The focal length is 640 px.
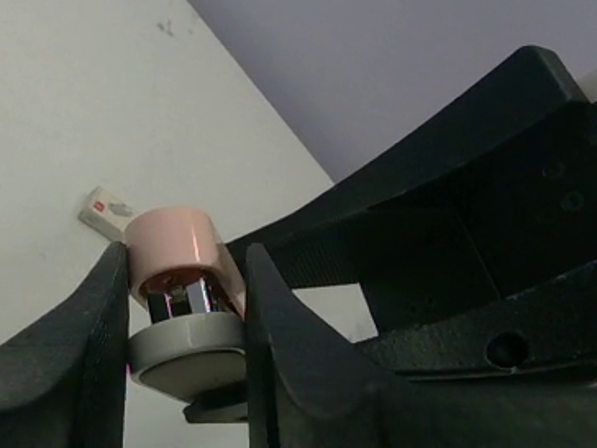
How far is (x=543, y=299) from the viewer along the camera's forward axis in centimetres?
15.8

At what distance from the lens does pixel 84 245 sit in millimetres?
496

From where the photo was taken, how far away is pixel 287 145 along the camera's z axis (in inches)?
32.78

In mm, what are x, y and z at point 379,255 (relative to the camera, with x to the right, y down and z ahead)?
(26, 10, 212)

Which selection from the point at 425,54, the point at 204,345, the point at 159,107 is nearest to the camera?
the point at 204,345

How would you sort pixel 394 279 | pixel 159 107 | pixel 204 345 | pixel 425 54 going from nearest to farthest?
pixel 204 345 → pixel 394 279 → pixel 159 107 → pixel 425 54

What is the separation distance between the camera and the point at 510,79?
174 millimetres

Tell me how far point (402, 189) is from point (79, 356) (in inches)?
4.52

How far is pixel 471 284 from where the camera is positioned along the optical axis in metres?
0.198

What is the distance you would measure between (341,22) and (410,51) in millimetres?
97

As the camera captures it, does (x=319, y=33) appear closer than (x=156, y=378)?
No

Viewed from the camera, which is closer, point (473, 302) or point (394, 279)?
point (473, 302)

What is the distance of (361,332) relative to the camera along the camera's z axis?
0.716 meters

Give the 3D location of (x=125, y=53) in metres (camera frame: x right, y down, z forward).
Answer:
(-0.190, -0.187, 0.676)

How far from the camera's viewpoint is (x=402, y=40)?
2.674ft

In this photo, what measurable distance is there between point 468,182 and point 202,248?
0.266 ft

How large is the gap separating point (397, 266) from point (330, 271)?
0.076ft

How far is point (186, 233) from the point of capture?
6.00 inches

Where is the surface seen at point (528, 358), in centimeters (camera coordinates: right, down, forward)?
(5.3, 3.1, 15.6)

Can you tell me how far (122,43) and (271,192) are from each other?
0.238 meters

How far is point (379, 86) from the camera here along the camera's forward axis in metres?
0.845

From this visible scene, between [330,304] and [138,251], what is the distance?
1.836 feet
